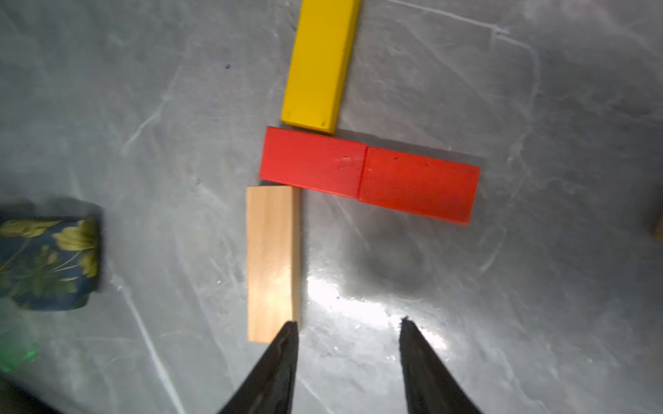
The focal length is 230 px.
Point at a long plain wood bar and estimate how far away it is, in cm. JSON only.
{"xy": [272, 261], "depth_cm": 13.8}
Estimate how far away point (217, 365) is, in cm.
16.1
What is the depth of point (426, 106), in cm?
13.5
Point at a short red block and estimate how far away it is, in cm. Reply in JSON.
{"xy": [312, 161], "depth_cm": 13.1}
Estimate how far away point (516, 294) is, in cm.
13.1
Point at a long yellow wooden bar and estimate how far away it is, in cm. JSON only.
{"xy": [319, 61], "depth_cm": 12.9}
